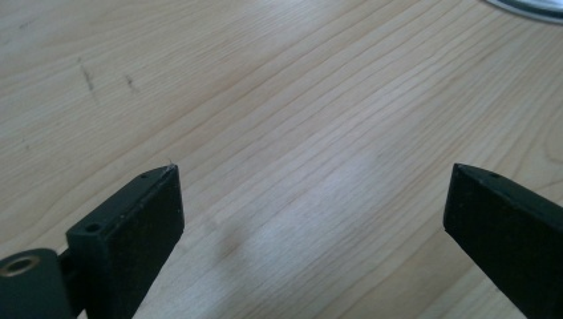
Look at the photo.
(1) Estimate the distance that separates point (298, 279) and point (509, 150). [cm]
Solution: 11.6
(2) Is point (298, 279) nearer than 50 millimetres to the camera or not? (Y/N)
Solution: N.
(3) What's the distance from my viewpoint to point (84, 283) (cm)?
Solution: 6.0
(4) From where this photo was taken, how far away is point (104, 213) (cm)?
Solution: 6.5
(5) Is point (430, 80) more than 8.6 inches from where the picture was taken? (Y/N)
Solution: N.
